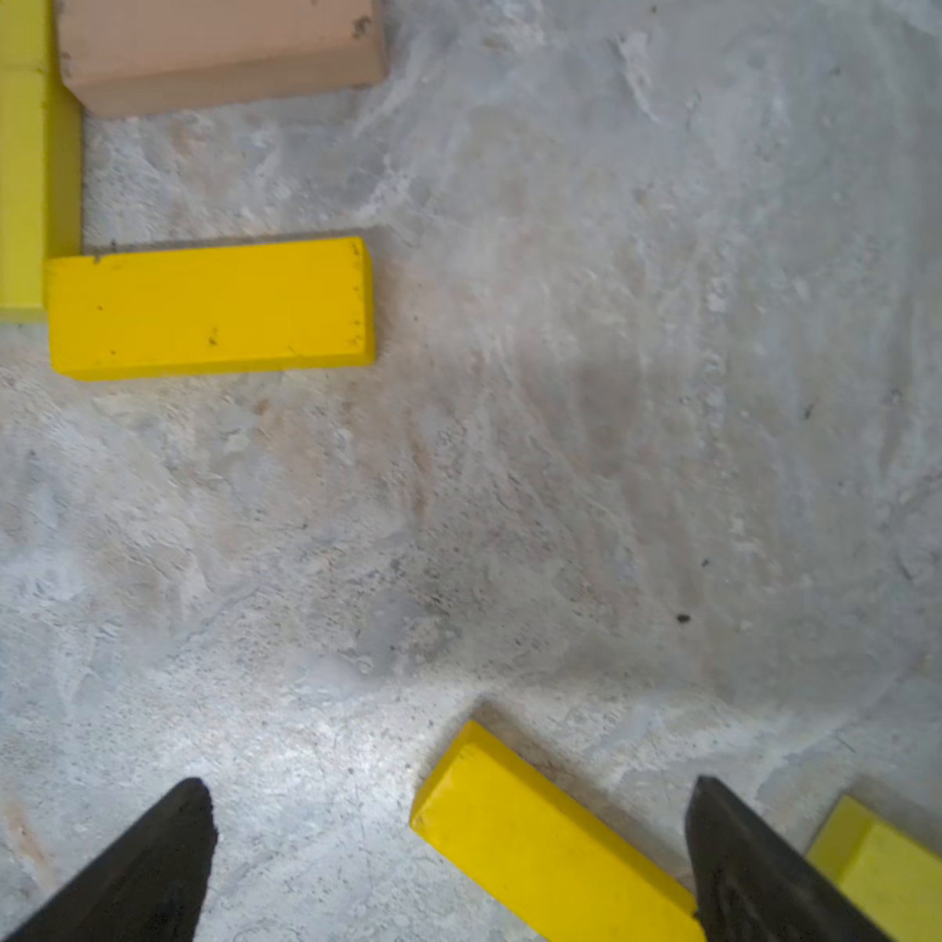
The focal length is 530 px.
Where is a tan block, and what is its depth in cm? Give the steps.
Position in the image: (152, 56)
Opposite edges: (60, 58), (385, 58)
Size in the image = 385 - 60 = 325 px
Real size ≈ 9.1 cm
Distance = focal length * real size / size in the image = 530 * 9.1 / 325 = 14.8 cm
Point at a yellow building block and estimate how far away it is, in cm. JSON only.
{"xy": [16, 115], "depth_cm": 15.0}
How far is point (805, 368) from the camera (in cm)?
15.0
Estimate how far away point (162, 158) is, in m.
0.163
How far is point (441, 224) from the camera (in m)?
0.157
